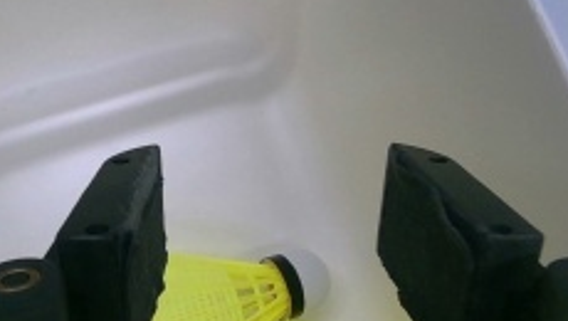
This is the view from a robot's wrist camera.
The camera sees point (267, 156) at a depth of 24.7 cm.
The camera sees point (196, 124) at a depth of 24.7 cm.
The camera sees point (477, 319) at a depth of 8.2 cm.
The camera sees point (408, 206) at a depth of 10.2 cm.
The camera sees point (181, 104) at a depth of 24.9 cm.
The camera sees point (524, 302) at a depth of 8.2 cm.
